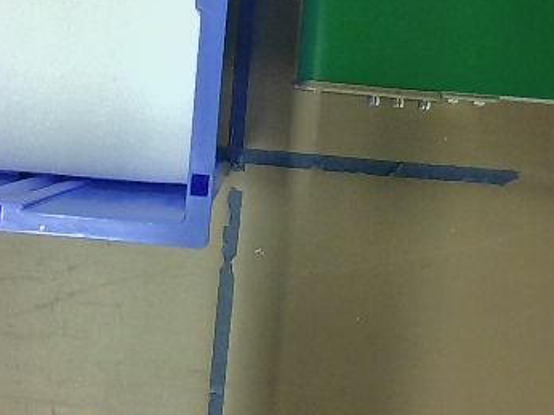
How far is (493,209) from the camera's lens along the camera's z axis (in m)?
0.482

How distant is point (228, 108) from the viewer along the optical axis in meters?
0.469

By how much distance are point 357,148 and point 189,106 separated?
113 mm

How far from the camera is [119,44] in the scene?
43.5cm

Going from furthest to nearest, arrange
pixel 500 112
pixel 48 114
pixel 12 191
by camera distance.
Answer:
pixel 500 112
pixel 48 114
pixel 12 191

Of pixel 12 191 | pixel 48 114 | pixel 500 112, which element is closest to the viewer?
pixel 12 191

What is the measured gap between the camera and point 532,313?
0.489 metres

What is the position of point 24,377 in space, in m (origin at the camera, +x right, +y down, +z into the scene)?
(-0.165, 0.111, 0.490)

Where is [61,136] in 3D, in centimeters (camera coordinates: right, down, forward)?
(-12.8, -4.2, 43.9)

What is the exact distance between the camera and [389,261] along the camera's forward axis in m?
0.484

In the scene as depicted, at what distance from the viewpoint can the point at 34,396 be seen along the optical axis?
491mm

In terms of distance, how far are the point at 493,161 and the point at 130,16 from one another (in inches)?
9.67

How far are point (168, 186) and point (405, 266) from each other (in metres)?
0.162

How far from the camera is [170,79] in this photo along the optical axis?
43.8cm

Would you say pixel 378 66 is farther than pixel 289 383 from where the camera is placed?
No

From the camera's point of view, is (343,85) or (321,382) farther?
(321,382)

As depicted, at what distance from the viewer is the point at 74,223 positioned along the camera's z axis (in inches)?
13.34

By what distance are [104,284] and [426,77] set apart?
0.242 m

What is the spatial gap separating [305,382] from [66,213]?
219mm

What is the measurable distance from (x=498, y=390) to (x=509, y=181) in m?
0.138

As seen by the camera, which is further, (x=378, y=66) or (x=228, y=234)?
(x=228, y=234)

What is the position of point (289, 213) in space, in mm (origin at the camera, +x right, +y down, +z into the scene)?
(8, 4, 480)

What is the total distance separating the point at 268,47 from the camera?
0.468 m
